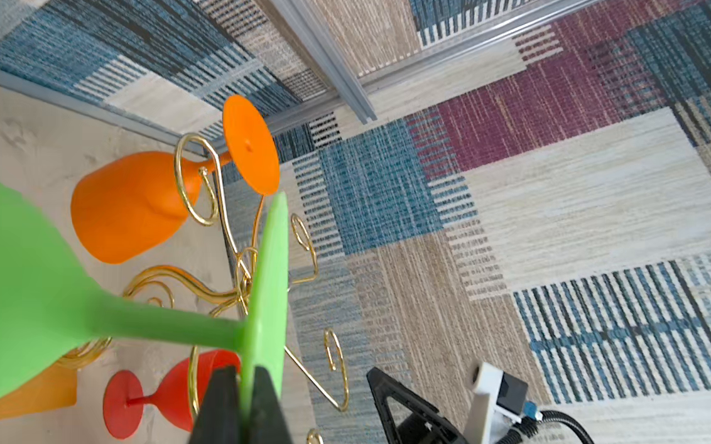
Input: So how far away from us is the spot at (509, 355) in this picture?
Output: 32.6 inches
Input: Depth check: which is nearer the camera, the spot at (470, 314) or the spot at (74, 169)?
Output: the spot at (74, 169)
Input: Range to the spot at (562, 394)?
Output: 31.9 inches
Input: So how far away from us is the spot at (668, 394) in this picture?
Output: 30.8 inches
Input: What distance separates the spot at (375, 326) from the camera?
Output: 34.7 inches
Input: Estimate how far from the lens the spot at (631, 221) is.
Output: 31.3 inches
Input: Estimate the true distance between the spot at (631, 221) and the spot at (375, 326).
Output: 17.0 inches
